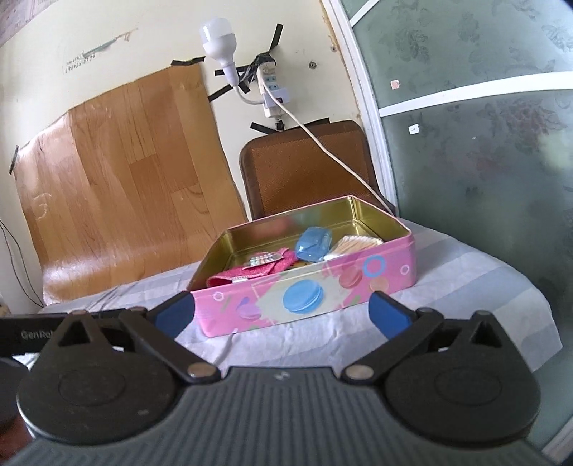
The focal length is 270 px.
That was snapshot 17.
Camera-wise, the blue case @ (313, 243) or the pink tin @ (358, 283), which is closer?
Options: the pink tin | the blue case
the pink tin
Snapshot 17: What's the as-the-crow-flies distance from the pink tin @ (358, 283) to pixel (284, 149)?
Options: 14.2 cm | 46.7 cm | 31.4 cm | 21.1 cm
46.7 cm
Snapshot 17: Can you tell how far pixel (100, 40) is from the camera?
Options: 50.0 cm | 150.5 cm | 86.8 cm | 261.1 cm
50.0 cm
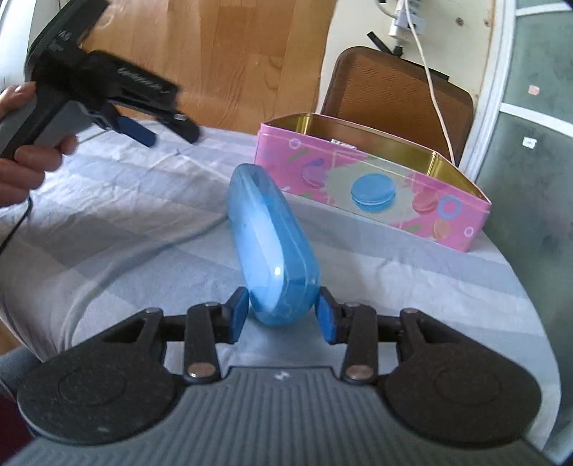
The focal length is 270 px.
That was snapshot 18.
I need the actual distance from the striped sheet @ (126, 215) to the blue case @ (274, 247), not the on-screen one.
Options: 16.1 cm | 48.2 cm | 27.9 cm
16.1 cm
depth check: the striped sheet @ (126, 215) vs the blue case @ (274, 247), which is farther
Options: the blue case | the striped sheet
the striped sheet
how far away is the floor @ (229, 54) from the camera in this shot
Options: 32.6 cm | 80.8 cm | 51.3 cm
51.3 cm
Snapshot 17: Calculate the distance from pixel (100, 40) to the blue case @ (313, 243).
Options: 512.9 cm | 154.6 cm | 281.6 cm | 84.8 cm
84.8 cm
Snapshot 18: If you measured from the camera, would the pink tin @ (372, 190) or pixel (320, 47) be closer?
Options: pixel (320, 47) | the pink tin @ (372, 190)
the pink tin @ (372, 190)
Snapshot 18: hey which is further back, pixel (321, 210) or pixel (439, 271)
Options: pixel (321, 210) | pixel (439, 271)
pixel (321, 210)
